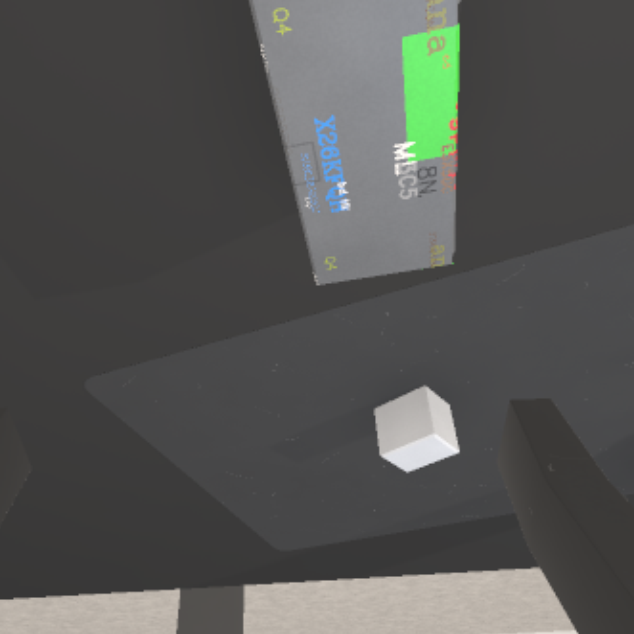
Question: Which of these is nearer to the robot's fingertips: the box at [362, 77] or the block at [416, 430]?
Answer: the box

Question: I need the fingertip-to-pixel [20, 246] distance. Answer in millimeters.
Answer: 152 millimeters

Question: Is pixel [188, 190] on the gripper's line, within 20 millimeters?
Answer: no

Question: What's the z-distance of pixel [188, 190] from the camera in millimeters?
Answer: 200 millimeters

